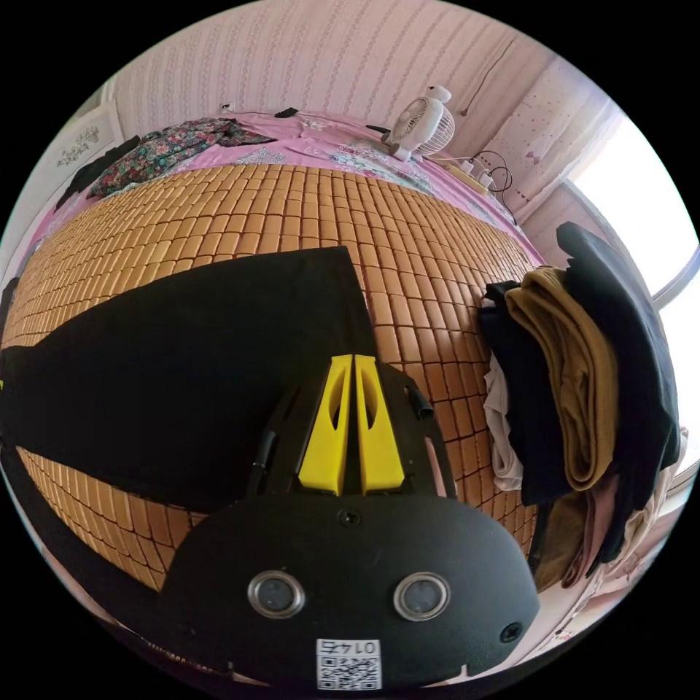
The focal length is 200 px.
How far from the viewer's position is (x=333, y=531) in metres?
0.040

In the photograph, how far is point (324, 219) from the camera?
226 millimetres

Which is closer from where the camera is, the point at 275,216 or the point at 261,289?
the point at 261,289

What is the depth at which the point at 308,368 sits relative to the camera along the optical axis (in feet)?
0.500

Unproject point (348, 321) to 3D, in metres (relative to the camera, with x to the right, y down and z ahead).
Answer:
(-0.003, -0.030, 0.176)

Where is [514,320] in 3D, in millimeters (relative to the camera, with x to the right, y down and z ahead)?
(183, -40, 185)

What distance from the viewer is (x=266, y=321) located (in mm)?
155

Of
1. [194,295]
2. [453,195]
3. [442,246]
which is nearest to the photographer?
[194,295]

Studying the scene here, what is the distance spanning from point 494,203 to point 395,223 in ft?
2.241

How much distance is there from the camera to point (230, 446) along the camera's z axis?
0.388 feet

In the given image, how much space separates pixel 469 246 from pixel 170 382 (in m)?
0.450

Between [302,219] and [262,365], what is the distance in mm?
194

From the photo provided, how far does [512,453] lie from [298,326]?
0.224 metres

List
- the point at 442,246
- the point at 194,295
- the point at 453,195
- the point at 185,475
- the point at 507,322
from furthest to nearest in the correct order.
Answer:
the point at 453,195
the point at 442,246
the point at 507,322
the point at 194,295
the point at 185,475

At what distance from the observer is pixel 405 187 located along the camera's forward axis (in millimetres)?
333

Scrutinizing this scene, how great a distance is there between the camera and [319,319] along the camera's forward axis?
0.554ft

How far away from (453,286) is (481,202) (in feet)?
1.862

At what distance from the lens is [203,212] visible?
0.608ft

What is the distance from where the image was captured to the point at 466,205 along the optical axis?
41.4 cm

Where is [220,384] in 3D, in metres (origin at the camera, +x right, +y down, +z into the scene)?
(-0.095, 0.021, 0.130)

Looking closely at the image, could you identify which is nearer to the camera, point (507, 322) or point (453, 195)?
point (507, 322)

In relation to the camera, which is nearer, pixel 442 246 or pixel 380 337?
pixel 380 337

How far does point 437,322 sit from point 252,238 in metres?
0.224
